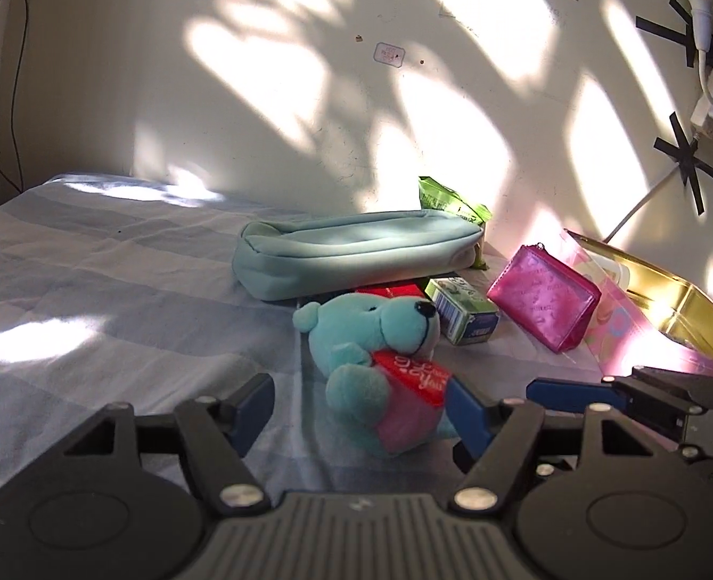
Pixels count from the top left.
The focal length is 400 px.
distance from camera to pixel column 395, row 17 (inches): 15
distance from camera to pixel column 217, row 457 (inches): 3
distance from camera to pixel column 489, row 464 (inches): 3
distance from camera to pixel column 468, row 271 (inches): 18
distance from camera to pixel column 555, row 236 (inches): 21
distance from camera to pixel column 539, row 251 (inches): 14
